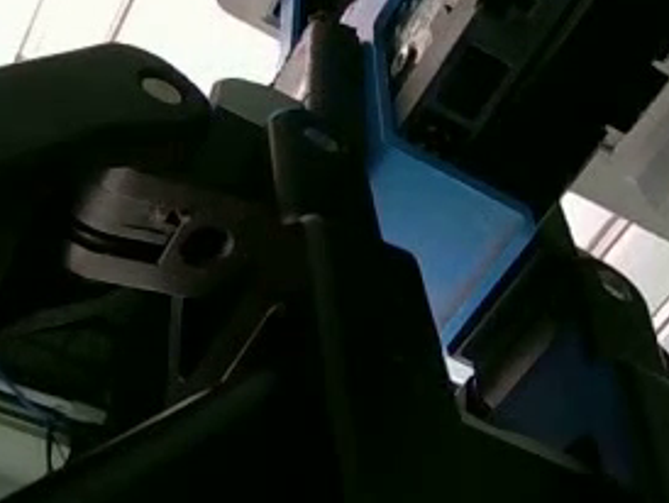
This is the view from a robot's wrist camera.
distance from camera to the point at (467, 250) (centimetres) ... 13.0
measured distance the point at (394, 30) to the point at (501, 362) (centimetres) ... 5.3
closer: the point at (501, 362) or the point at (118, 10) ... point at (501, 362)
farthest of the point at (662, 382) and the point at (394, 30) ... point at (394, 30)
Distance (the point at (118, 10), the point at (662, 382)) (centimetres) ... 23.0
